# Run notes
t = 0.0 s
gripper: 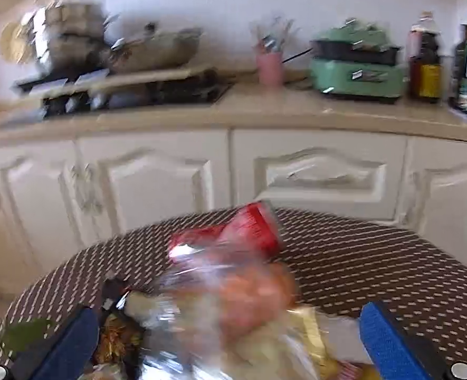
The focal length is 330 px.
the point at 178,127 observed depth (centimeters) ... 73
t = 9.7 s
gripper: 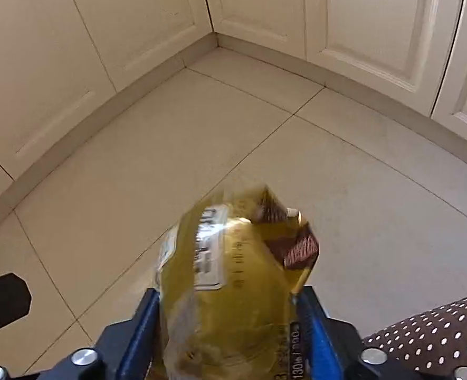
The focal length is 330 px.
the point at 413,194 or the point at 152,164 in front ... point at 413,194
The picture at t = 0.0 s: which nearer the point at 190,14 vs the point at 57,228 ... point at 57,228
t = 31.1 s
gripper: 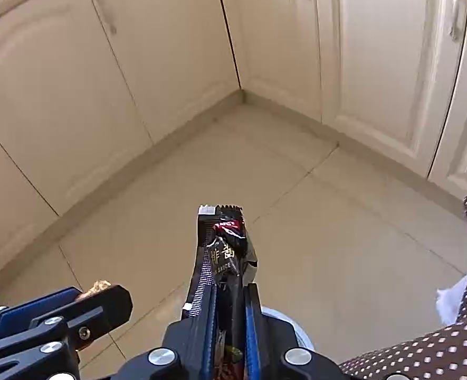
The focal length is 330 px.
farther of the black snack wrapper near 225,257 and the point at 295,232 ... point at 295,232
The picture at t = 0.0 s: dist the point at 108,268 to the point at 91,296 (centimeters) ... 5
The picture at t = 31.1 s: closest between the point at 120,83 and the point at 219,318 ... point at 219,318
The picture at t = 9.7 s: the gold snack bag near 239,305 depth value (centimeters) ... 10
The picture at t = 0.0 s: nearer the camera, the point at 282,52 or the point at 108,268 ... point at 108,268
